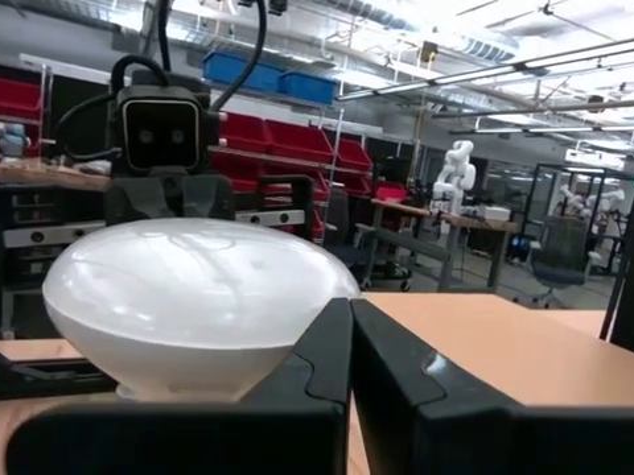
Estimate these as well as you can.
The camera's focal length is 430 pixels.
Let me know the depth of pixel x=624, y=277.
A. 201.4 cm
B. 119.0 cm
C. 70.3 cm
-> B.
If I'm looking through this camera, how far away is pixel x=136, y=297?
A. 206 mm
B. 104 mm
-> B.
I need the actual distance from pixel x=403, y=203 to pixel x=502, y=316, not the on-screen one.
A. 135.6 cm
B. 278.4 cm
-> B.
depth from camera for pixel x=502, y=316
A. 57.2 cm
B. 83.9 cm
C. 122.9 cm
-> C.
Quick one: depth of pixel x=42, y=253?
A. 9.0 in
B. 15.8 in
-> A.
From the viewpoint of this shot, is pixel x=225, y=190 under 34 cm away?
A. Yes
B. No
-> A.
